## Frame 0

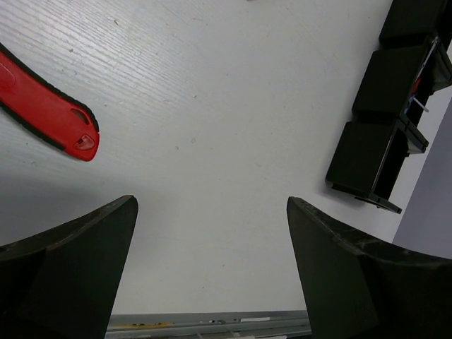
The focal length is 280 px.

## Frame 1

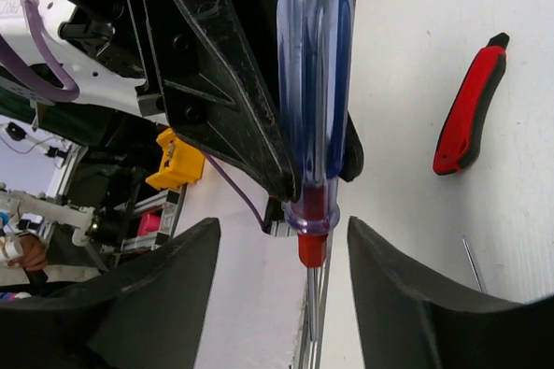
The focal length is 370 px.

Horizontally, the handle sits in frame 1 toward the right.
